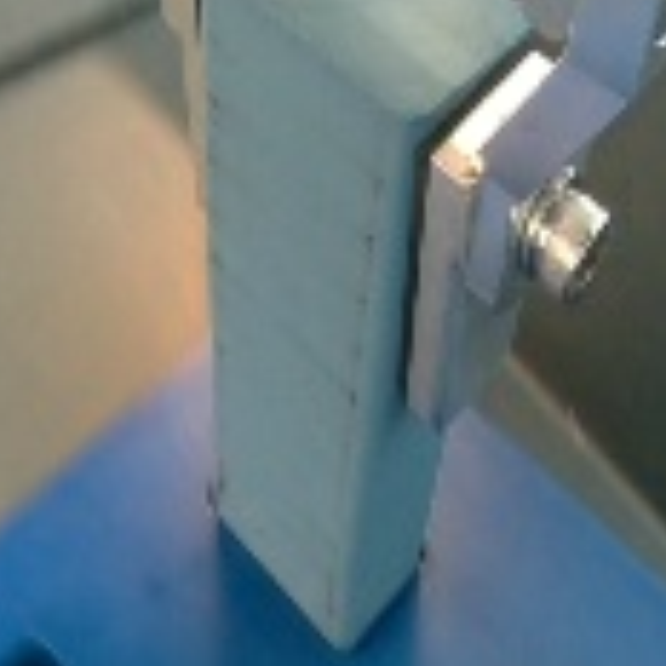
Input: What depth does the camera see pixel (x=335, y=226) at? Measure in centimetres.
Output: 12.0
Input: Distance of pixel (x=117, y=83) from the lens? Measure in centimetres.
Output: 36.0
Input: From pixel (x=117, y=83), how far is pixel (x=628, y=479)? Measure in centimetres.
Output: 22.4
Input: Please compute the straight-line distance between pixel (x=152, y=542) and pixel (x=330, y=651). Measure in centimetres.
Output: 4.2
Input: depth from camera for pixel (x=467, y=209)
Measure in centimetres.
Output: 10.5
Input: Does pixel (x=502, y=2) fall at a range of less than 5.3cm from the camera?
Output: no
